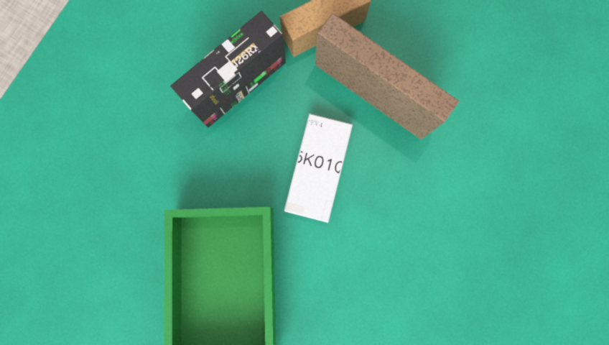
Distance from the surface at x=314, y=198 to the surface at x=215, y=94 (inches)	4 inches
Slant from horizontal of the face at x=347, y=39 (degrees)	0°
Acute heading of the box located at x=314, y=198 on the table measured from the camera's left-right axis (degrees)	76°
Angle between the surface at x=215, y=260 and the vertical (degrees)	90°
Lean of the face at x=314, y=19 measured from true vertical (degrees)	90°
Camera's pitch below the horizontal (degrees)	84°
